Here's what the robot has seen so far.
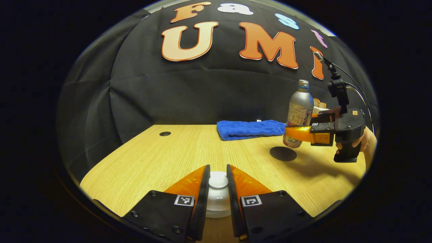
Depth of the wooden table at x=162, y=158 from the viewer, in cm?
Depth: 27.5 cm.

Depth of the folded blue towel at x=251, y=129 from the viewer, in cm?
Close to 41.1 cm.

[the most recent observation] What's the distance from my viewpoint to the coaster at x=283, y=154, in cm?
Around 27.8 cm.

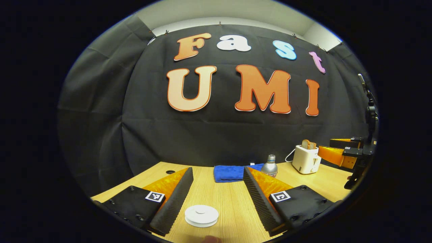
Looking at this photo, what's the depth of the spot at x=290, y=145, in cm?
It's roughly 57.6 cm from the lens.

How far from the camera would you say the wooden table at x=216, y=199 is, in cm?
Estimated at 30.7 cm.

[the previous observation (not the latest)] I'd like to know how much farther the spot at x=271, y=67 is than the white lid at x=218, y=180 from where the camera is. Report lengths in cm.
I'd say 32.4 cm.

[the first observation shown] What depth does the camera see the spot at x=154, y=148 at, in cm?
Approximately 33.1 cm.

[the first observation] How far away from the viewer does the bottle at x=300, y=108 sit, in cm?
The depth is 19.6 cm.

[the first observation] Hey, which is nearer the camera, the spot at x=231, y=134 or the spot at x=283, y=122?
I'd say the spot at x=231, y=134.

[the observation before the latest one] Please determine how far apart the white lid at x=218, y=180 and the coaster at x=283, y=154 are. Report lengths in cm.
My estimate is 26.9 cm.

